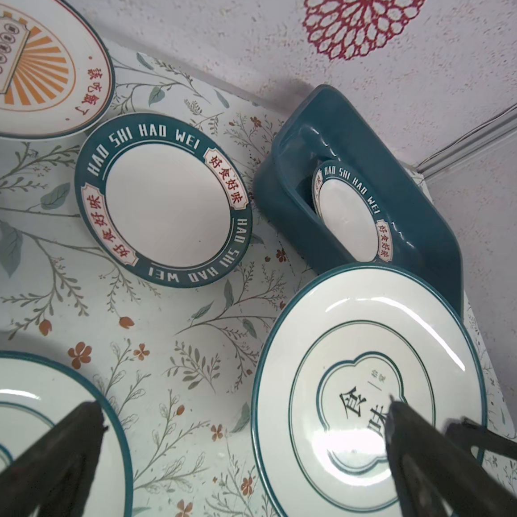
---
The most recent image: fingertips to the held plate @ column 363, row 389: 152 mm.
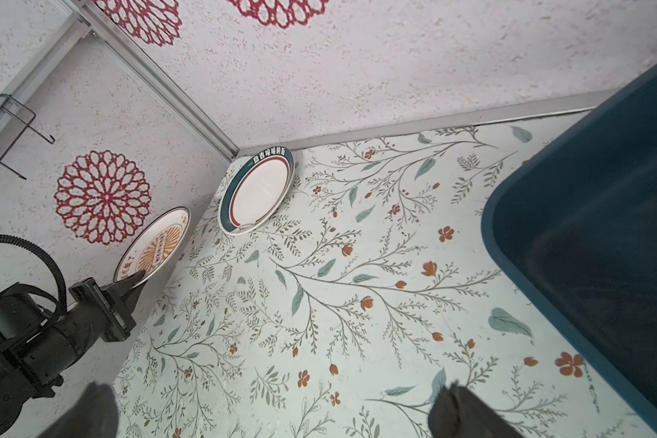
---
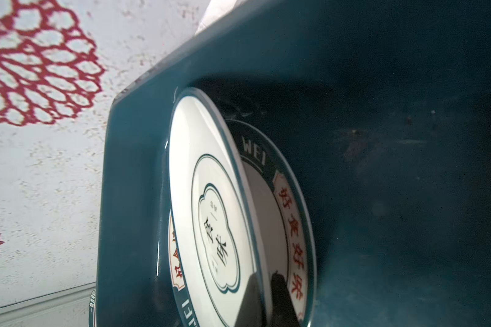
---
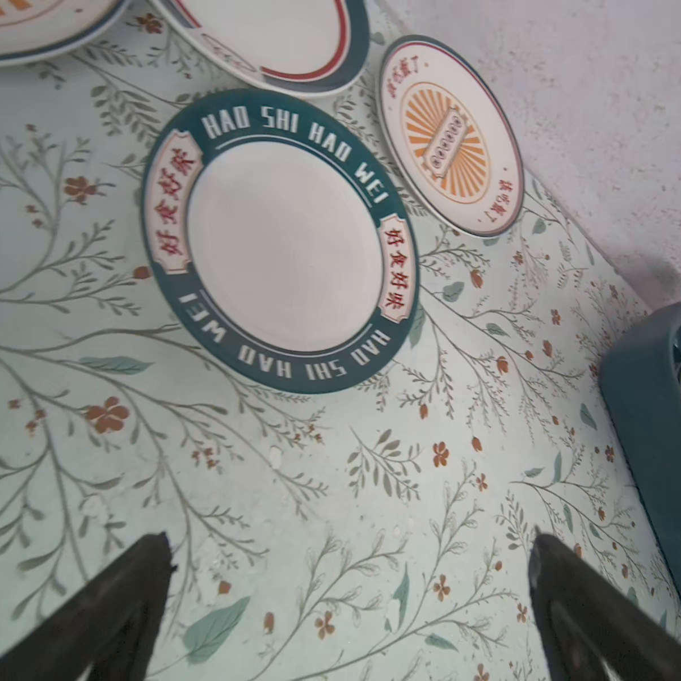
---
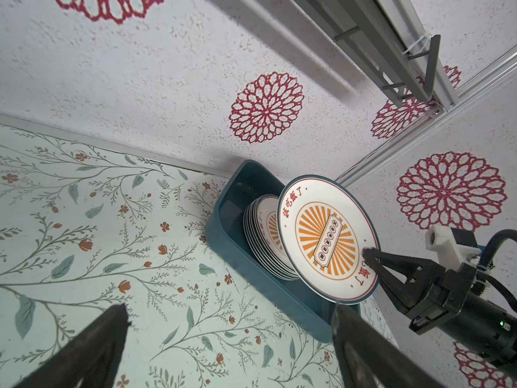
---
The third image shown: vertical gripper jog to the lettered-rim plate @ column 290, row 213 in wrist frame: Up by 14 mm.
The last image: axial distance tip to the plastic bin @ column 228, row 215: 332 mm.
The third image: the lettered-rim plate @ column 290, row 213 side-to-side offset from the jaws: Right by 14 mm.
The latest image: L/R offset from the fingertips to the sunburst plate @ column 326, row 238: Right by 152 mm.
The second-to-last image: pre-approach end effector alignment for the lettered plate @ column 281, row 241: Left by 40 mm / up by 30 mm.
